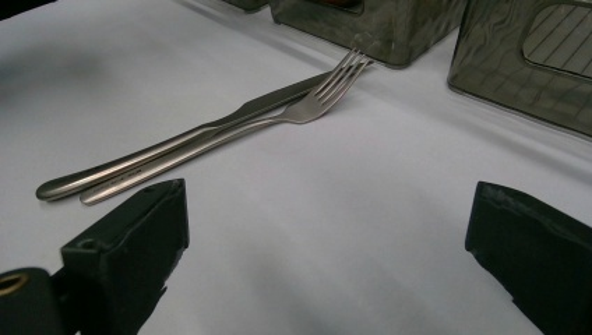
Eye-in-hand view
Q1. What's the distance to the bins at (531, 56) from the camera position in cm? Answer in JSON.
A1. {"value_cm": 15.6}

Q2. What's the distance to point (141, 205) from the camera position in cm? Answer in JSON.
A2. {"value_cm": 7.0}

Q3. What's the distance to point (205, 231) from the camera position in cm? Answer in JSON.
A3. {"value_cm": 15.7}

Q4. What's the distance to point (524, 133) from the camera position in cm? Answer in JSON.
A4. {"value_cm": 16.0}

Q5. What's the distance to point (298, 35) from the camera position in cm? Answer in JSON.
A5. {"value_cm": 26.4}

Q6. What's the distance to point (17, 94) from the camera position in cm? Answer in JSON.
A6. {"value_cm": 27.9}

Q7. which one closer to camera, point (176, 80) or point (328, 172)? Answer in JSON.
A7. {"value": "point (328, 172)"}

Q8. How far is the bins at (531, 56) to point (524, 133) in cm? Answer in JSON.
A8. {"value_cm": 3.9}

